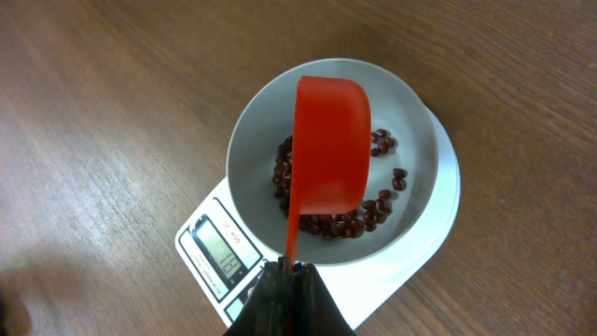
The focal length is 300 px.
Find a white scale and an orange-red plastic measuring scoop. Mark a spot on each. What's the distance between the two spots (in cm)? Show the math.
White scale: at (225, 255), depth ≈ 24.7 cm
Orange-red plastic measuring scoop: at (332, 112), depth ≈ 10.5 cm
Offset in the image plane ≈ 11.5 cm
Depth offset = 24.7 − 10.5 = 14.2 cm
Total distance = √(offset in the image plane² + depth offset²) = √(11.5² + 14.2²) = 18.3 cm
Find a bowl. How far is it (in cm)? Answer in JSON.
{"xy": [398, 111], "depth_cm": 18.3}
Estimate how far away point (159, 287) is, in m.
0.280
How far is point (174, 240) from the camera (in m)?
0.287
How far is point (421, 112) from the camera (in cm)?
16.2
